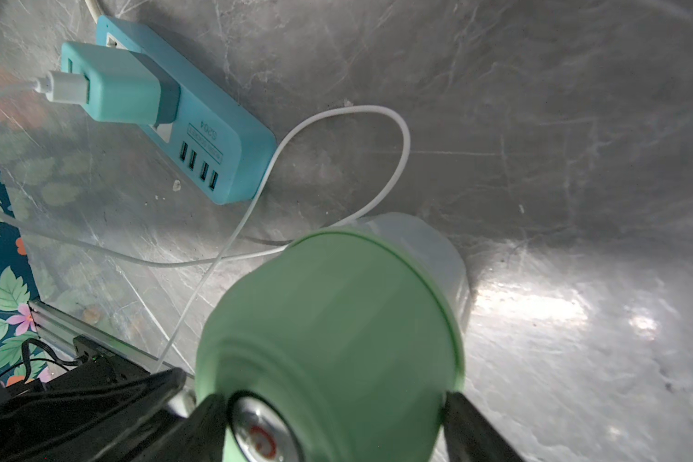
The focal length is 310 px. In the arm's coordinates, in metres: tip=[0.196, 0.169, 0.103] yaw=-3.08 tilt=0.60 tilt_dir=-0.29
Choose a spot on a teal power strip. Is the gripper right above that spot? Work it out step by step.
Teal power strip: pixel (221, 145)
Where the gripper would land: (328, 411)
Gap right in the image ≈ -0.117 m
Gap up in the image ≈ 0.072 m
Image right, in the arm's axes = (cos(yaw), sin(yaw)) = (cos(-3.08), sin(-3.08)) = (-0.998, -0.062)
Image up, in the arm's axes = (-sin(yaw), cos(yaw)) = (0.062, -0.998)
Move = gap right × image right + gap up × image up = -0.117 × (-0.998, -0.062) + 0.072 × (0.062, -0.998) = (0.121, -0.065) m
Goal = tip + move = (0.196, 0.169) + (0.121, -0.065) = (0.317, 0.104) m
Distance to move = √(0.121² + (-0.065)²) = 0.137 m
Lined up (within 0.02 m)? 0.137 ≥ 0.02, so no
